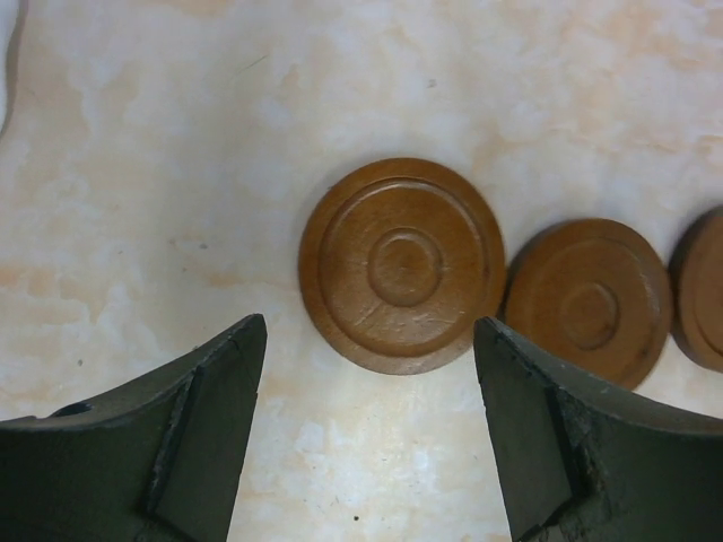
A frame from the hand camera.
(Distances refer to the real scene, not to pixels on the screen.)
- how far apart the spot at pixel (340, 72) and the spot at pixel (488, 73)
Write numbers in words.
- eighty-two millimetres
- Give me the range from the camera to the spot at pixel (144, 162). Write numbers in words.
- two hundred three millimetres
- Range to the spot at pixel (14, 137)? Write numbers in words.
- one hundred ninety-one millimetres
